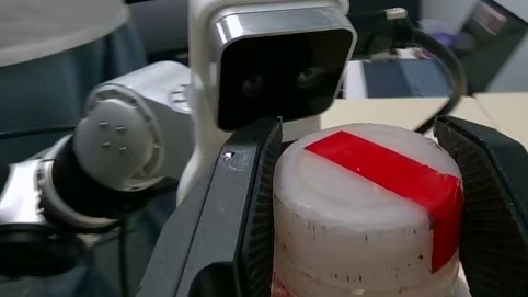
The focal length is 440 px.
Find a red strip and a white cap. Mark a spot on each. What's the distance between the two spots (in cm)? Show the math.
Red strip: at (434, 190), depth ≈ 7.8 cm
White cap: at (356, 241), depth ≈ 7.3 cm
Gap across the image ≈ 1.6 cm
Depth gap = 7.8 − 7.3 = 0.5 cm
Distance = √(gap across the image² + depth gap²) = √(1.6² + 0.5²) = 1.7 cm
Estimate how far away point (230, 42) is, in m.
0.113
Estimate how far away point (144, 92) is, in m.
0.203
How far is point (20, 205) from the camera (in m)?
0.254
